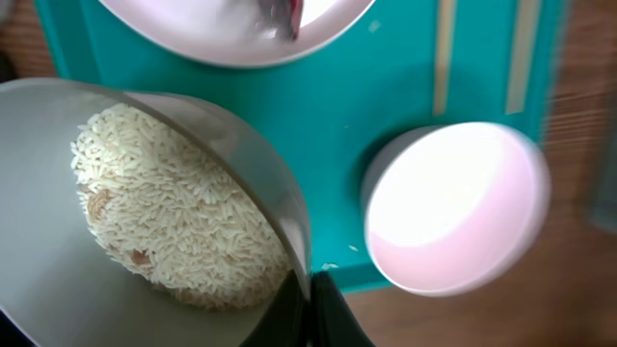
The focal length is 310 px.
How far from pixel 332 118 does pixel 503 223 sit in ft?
0.47

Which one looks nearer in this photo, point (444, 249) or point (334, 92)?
point (334, 92)

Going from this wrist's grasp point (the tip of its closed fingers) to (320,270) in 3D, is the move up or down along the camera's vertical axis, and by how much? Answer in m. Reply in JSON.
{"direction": "down", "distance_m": 0.043}

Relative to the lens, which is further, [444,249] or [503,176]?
[444,249]

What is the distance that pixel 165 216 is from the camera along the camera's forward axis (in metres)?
0.13

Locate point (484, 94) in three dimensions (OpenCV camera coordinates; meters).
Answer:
(0.125, -0.057, 0.223)

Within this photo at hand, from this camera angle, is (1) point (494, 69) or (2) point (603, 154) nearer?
(1) point (494, 69)

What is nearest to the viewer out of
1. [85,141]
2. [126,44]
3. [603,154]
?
[85,141]

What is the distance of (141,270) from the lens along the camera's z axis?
139 mm

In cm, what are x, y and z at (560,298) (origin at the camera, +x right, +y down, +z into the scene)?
(25.1, 12.3, 30.9)

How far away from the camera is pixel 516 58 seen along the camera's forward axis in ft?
0.70

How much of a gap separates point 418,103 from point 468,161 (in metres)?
0.05

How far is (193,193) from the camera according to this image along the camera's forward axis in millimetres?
123

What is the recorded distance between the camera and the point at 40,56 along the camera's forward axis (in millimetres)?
175

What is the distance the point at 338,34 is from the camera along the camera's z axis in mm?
178

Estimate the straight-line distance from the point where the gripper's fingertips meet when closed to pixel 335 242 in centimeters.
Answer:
15.2

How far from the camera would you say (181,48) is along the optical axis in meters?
0.17

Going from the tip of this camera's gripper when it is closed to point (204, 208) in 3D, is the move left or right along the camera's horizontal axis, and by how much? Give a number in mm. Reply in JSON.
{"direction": "left", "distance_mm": 40}

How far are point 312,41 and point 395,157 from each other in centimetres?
8.2

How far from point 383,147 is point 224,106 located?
113 millimetres

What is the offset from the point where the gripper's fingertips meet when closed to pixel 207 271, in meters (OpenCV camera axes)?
(-0.042, 0.008, 0.038)

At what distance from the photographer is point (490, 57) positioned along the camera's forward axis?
0.702ft

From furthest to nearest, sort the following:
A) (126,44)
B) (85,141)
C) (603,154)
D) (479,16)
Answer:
(603,154) > (479,16) > (126,44) > (85,141)

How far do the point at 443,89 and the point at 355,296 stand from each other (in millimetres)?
181

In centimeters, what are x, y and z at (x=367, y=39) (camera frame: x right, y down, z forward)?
(3.7, -8.6, 19.8)

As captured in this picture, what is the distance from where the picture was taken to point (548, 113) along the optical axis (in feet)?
0.78

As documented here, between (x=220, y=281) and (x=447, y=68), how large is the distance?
19.3cm
